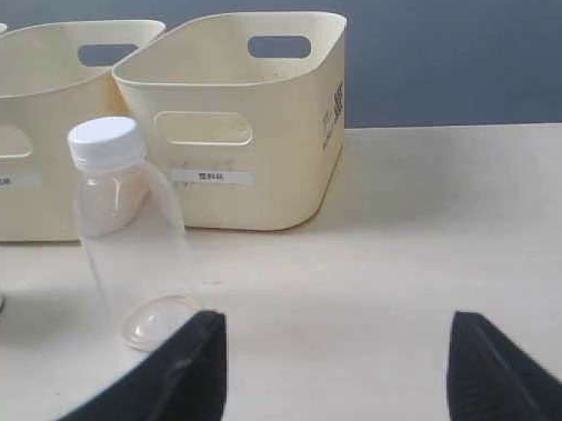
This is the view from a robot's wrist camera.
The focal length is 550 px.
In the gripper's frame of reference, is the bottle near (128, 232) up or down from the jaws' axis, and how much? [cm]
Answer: Go 6.0 centimeters down.
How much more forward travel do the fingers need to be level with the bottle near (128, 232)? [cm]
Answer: Around 20.2 centimeters forward.
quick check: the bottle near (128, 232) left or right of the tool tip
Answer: The bottle near (128, 232)? left.
